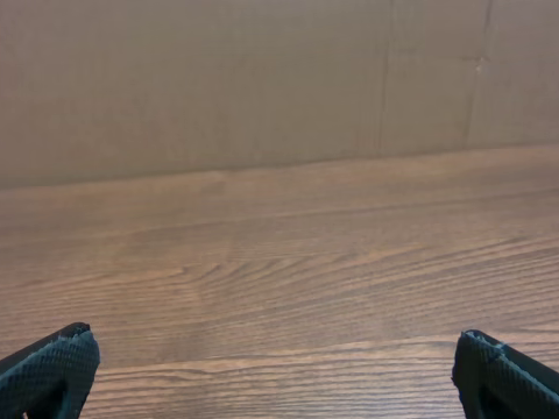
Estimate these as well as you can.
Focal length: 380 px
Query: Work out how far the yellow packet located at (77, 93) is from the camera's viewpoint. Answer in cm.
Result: yellow packet not found
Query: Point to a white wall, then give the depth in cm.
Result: no white wall in this image
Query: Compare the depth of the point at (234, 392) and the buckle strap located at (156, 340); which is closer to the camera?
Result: can't see any buckle strap
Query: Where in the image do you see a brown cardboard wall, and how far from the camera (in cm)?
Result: (254, 82), 55.3 cm
